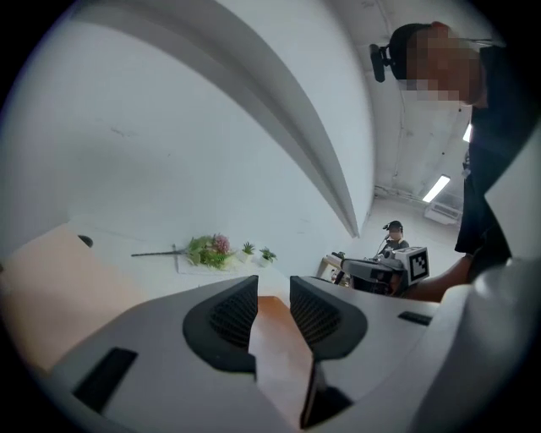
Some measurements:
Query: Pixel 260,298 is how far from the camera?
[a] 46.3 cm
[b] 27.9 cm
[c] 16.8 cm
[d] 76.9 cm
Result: b
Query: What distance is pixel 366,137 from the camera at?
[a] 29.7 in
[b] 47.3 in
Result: b
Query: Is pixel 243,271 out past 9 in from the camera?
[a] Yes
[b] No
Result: a
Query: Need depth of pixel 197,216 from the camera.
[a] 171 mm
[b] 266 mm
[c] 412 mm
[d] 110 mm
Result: c
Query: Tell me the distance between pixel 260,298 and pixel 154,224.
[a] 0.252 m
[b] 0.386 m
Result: b
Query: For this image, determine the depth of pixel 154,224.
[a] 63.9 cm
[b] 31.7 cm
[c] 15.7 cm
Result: b
